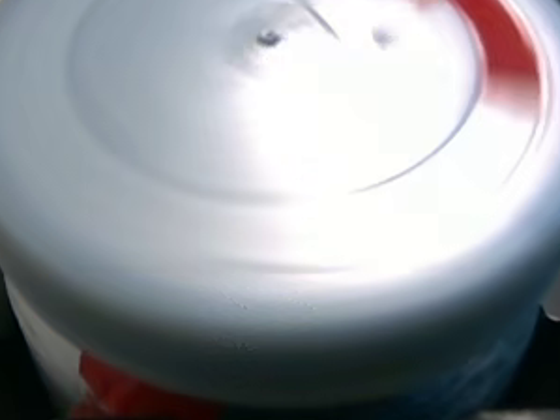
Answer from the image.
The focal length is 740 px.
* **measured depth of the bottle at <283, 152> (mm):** 67
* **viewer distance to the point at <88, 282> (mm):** 61
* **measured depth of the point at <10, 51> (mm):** 71
